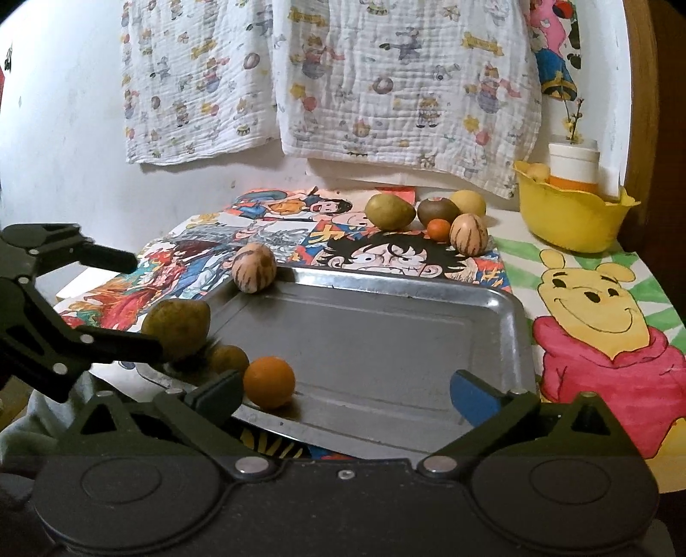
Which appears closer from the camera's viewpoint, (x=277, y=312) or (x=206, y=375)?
(x=206, y=375)

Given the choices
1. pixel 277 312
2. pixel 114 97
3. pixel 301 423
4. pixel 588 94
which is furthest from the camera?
pixel 114 97

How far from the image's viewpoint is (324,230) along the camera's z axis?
18.37 inches

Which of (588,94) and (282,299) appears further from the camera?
(588,94)

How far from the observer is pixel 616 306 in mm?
273

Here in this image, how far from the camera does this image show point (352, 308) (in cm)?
30.1

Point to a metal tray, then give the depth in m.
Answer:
[386, 326], 0.274 m

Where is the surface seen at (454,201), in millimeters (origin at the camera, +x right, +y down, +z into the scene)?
(165, -145, 459)

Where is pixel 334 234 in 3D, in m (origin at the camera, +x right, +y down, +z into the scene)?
(-0.018, -0.088, 0.458)

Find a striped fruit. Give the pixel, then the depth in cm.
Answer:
(253, 274), 31.8 cm

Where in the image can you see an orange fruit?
[269,382]

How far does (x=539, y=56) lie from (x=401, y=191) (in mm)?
381

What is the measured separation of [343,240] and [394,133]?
23.2cm

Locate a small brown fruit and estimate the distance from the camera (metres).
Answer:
(228, 359), 0.214 metres

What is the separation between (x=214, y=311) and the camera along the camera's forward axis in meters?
0.307

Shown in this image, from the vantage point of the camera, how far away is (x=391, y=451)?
158 mm

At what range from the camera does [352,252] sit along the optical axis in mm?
411

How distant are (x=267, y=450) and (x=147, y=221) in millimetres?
910

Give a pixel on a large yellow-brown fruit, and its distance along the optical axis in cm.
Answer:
(177, 328), 21.9 cm

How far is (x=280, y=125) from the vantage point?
1.676 feet

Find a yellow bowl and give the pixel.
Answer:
[570,214]

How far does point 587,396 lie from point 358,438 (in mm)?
139

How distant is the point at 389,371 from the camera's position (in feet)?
0.752
